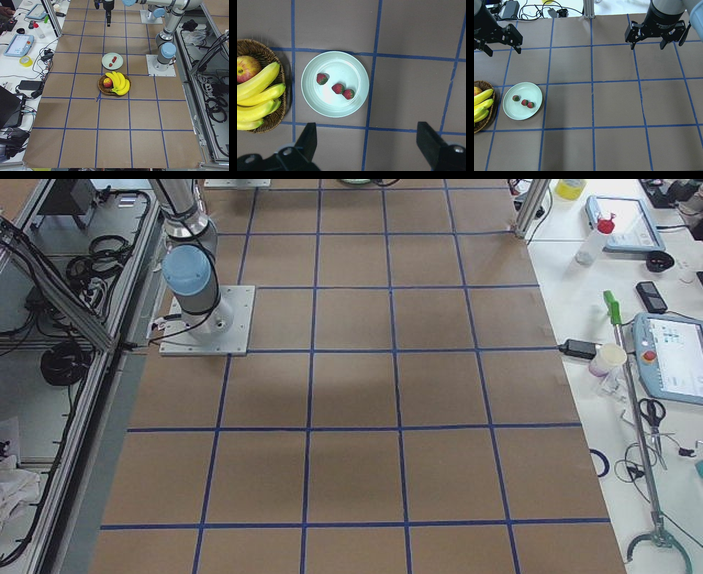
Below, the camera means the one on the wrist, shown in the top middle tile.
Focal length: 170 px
What's the range from the camera to the plate at (312, 99), in mm? A rough figure will do.
From the lens, the plate at (312, 99) is about 503 mm away.
How wide is the plate at (312, 99), so I know how far to open the claw, in mm? A rough figure will do.
To fit around the plate at (312, 99), the fingers should spread 197 mm.
